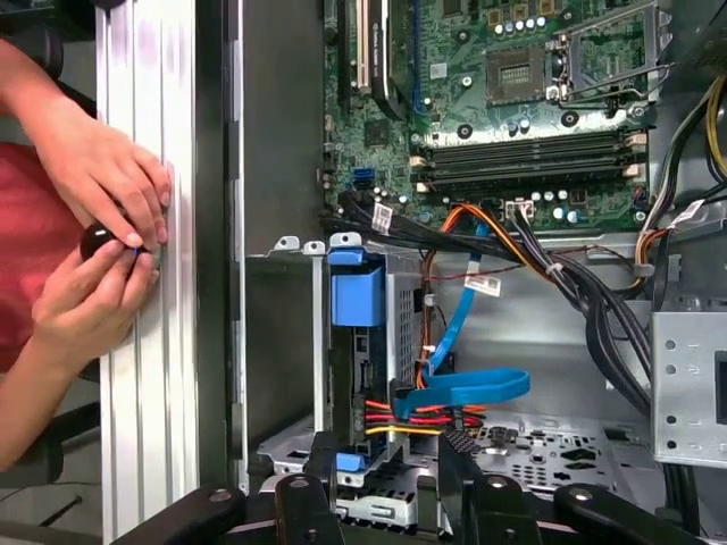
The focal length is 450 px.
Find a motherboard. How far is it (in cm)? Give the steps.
Location: (495, 105)
Edge pixels: (325, 117), (653, 117)
Apparent size = 653 - 325 = 328 px
True size ≈ 24.7 cm
Depth = focal length * true size / apparent size = 450 * 24.7 / 328 = 33.9 cm
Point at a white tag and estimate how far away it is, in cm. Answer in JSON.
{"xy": [382, 212], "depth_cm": 29.6}
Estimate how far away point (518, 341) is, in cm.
35.2
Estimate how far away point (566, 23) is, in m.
0.324
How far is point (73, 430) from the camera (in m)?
0.775
